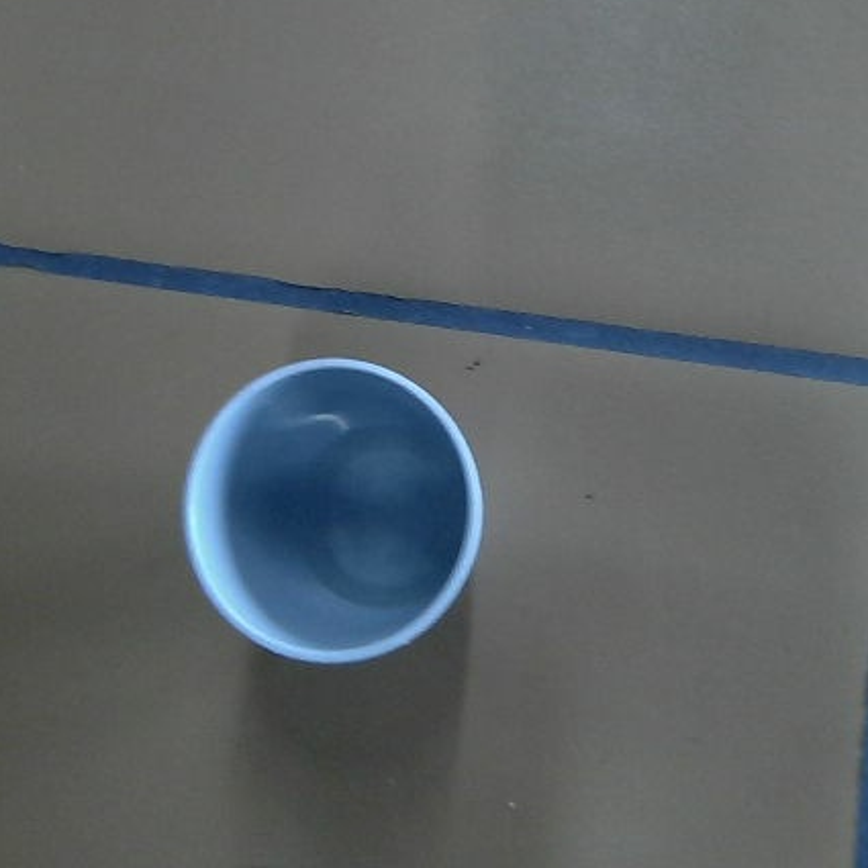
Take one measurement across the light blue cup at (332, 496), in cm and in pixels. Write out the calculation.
Actual size ≈ 7.8 cm
Opposite edges: (332, 360), (332, 662)
Apparent size = 662 - 360 = 302 px
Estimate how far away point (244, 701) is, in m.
0.344
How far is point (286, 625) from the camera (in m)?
0.258
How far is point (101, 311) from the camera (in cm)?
37.0
